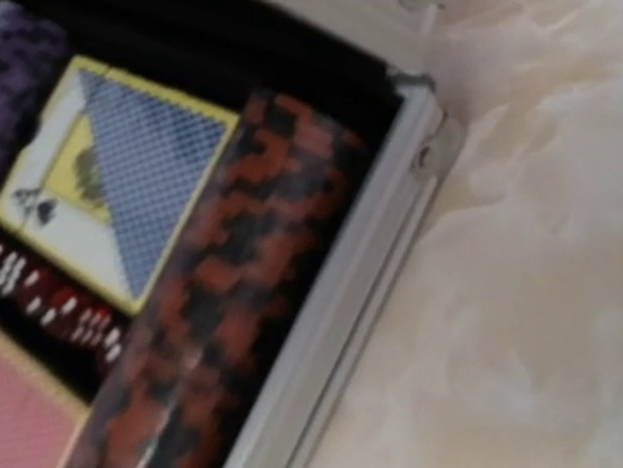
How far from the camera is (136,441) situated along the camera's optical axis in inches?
7.89

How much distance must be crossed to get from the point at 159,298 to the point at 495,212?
0.091 meters

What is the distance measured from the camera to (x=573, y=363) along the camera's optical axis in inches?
7.64

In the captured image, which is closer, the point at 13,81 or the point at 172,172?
the point at 172,172

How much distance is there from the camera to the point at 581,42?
22.0cm

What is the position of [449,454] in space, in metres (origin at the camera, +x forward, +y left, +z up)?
(0.203, -0.034, -0.056)

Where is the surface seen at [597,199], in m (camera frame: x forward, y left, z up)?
(0.203, -0.073, 0.009)

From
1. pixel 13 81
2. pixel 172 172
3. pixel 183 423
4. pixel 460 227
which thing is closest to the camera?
pixel 183 423

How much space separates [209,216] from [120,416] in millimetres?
55

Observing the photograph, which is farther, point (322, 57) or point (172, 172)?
point (172, 172)

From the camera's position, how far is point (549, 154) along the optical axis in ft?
0.703

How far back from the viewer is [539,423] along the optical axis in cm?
19.4

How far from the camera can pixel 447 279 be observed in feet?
0.717

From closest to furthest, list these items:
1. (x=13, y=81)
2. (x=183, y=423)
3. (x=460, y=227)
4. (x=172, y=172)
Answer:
(x=183, y=423) < (x=460, y=227) < (x=172, y=172) < (x=13, y=81)

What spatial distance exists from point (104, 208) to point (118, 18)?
0.204 ft

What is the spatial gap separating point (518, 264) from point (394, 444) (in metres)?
0.057

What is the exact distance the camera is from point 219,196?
20.9 centimetres

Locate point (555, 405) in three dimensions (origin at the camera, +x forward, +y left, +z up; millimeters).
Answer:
(193, -59, -42)

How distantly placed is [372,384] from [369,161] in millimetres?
60

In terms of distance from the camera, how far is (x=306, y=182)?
20.5 centimetres

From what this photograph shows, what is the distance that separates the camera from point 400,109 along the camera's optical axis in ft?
0.681

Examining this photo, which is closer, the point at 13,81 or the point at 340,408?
the point at 340,408

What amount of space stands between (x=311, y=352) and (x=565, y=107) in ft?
0.310
